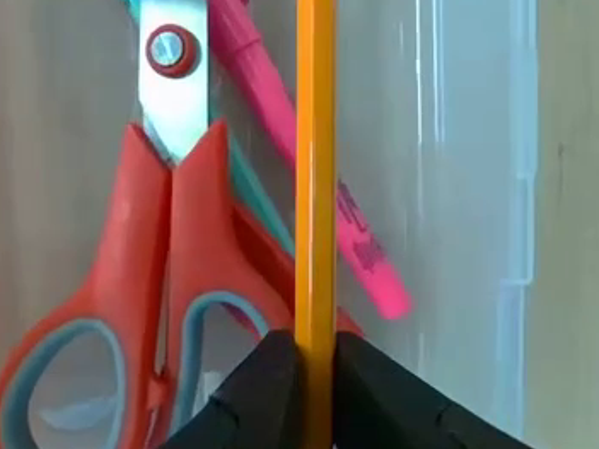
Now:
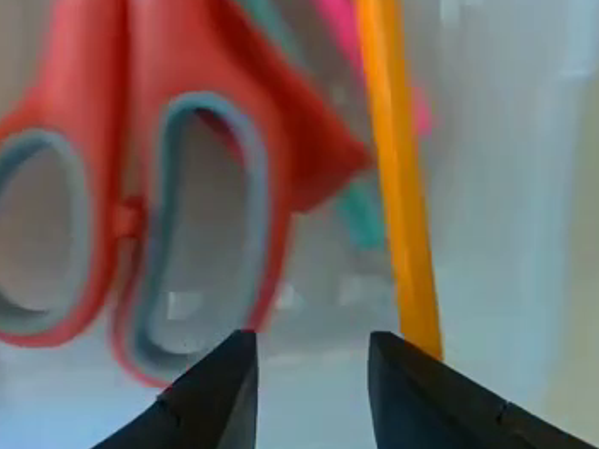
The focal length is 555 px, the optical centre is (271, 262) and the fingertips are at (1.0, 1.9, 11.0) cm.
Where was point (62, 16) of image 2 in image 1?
[111, 230]
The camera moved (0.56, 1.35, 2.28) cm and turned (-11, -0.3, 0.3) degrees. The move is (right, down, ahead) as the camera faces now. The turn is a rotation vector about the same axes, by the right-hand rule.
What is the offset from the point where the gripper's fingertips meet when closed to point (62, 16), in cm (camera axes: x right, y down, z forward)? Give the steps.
Match in image 1: (111, 230)
Lens distortion: small
With the camera's turn undone = (111, 230) rotated by (11, 0.3, -0.3) degrees = (109, 122)
Parallax in y = 122 − 16 = 106 px
Pixels from centre = 122 − 262 = -140 px
Depth = (focal length × move down − pixels from centre × move ahead) ÷ parallax = (555 × 1.35 − (-140) × 2.28) ÷ 106 = (749.25 − (-319.2)) ÷ 106 = 1068.45 ÷ 106 = 10.1 cm
Right of the camera = (x − centre x) × depth ÷ focal length = (62 − 271) × 10.1 ÷ 555 = -3.8 cm
Down from the camera = (y − centre y) × depth ÷ focal length = (16 − 262) × 10.1 ÷ 555 = -4.5 cm
Offset = (right, down, depth) − fingertips = (-3.8, -4.5, 10.1) − (1.0, 1.9, 11.0) = (-4.8, -6.4, -0.9) cm
Between the fingers? no
